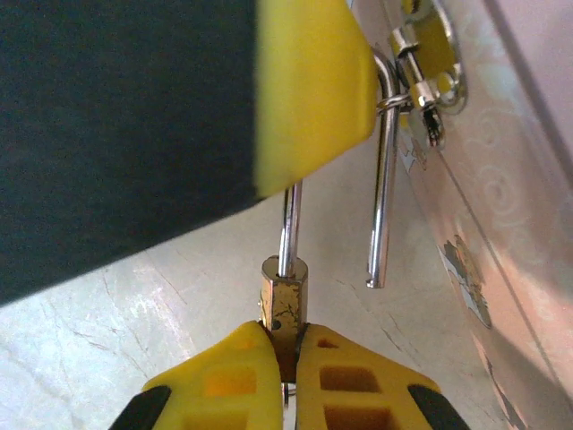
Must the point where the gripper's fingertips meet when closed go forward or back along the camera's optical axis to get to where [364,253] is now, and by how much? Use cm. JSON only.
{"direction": "forward", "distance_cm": 3.3}

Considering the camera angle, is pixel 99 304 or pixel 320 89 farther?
pixel 99 304

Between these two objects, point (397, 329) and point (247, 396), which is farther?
point (397, 329)

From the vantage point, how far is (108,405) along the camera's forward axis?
0.14 meters

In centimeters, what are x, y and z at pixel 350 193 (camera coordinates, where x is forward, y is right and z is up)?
(12.9, 2.5, 0.8)

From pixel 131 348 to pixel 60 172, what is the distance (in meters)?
0.12

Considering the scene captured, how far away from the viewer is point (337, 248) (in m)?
0.13

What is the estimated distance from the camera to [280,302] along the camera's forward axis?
0.275ft

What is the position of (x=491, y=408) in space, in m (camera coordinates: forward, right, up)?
(0.113, 0.068, -0.063)

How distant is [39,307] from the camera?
6.04 inches

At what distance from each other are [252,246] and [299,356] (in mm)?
65

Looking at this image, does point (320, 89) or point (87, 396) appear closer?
point (320, 89)

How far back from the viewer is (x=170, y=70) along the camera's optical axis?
4.0 centimetres

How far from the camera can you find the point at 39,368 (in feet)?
0.49

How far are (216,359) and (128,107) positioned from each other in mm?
55

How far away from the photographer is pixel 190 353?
0.14 metres

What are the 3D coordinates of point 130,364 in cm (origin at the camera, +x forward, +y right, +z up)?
(14.2, -6.2, -6.0)

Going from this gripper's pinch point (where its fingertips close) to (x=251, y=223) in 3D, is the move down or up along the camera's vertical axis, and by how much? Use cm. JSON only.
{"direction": "up", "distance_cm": 3.2}

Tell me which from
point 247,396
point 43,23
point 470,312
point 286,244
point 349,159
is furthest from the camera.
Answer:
point 349,159

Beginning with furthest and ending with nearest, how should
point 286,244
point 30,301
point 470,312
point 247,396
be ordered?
point 30,301 → point 470,312 → point 286,244 → point 247,396

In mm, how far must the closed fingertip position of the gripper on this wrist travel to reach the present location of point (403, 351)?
50

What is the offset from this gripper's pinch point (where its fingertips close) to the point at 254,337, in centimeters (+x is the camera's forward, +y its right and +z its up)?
(-0.9, -0.8, 0.6)

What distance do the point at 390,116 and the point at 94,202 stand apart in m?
0.06

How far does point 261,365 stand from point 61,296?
12.3 centimetres

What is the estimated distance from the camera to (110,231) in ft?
0.13

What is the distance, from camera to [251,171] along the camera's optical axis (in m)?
0.04
